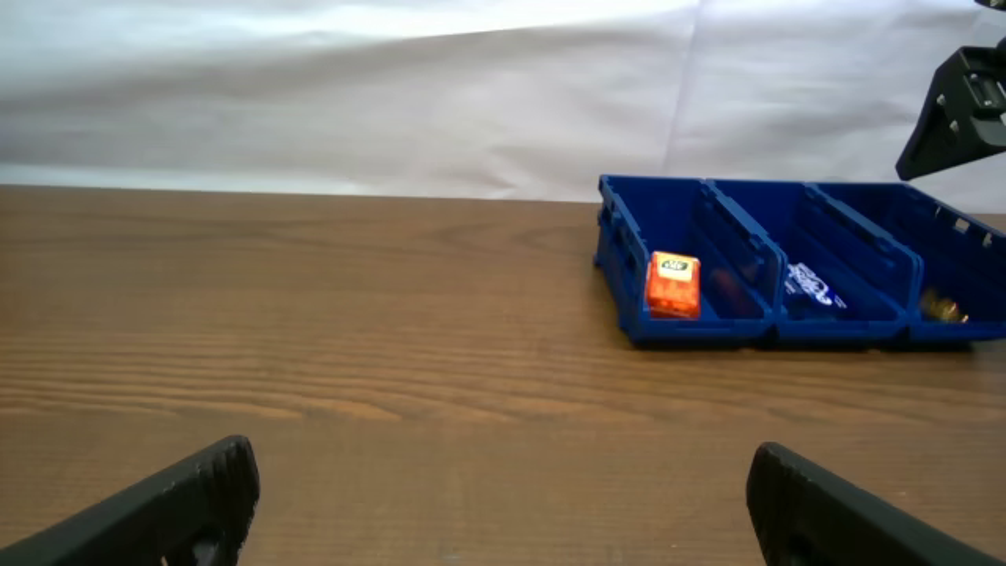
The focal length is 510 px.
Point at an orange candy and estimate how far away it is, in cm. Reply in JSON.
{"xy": [671, 275], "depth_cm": 39.2}
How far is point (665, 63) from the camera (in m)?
0.531
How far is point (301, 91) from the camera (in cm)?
55.8
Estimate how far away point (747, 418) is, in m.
0.334
